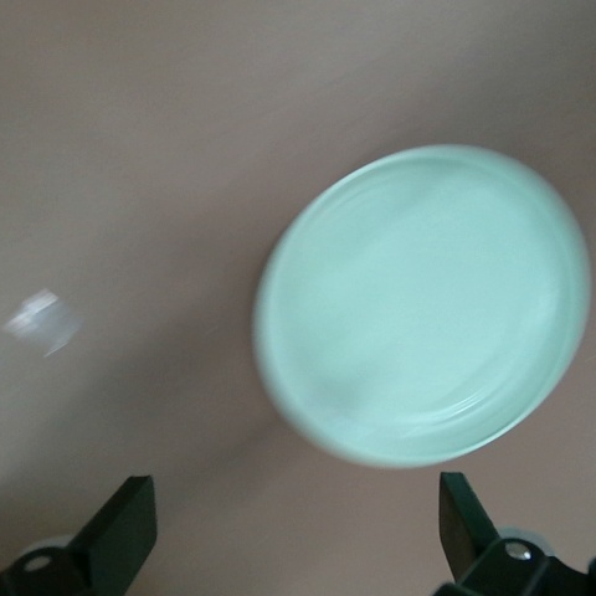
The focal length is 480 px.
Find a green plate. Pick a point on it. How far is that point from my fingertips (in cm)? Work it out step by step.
Where the fingertips would meet: pixel (300, 485), depth ≈ 16.4 cm
Green plate: pixel (421, 309), depth ≈ 30.8 cm
Forward = object depth - fingertip depth = 30.8 - 16.4 = 14.4 cm
Right of the fingertips ≈ 6.9 cm
Down from the fingertips ≈ -5.8 cm
Straight-line distance = √(forward² + right² + down²) = √(14.4² + 6.9² + (-5.8)²) = 17.0 cm
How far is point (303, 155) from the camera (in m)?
0.28
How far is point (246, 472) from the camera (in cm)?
33.6
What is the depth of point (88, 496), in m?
0.33
